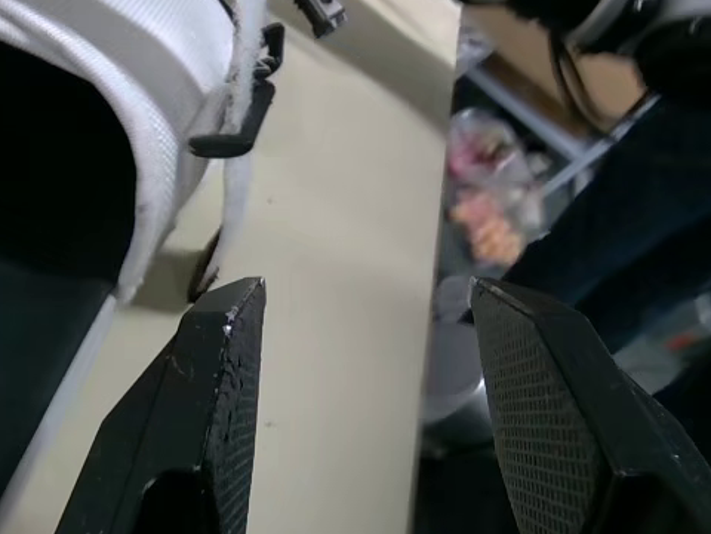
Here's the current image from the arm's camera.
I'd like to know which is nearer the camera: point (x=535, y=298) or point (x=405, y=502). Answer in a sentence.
That's point (x=535, y=298).

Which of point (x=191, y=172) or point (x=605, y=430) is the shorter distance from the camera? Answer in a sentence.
It's point (x=605, y=430).

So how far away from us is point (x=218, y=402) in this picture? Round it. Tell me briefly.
Somewhere near 0.06 metres.

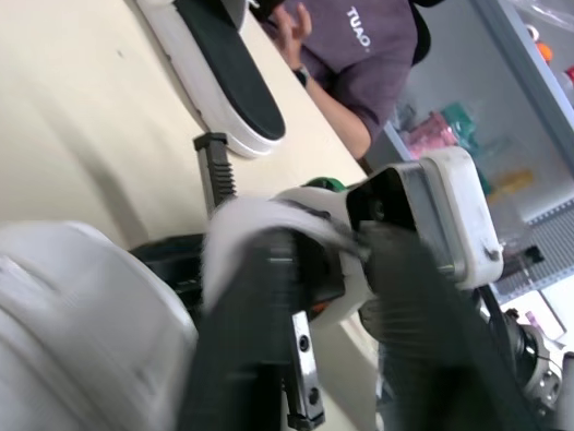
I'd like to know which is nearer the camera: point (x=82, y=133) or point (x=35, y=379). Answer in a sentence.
That's point (x=35, y=379).

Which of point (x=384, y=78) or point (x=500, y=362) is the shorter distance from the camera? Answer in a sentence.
It's point (x=500, y=362).

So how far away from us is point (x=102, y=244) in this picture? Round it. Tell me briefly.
Somewhere near 0.11 metres.

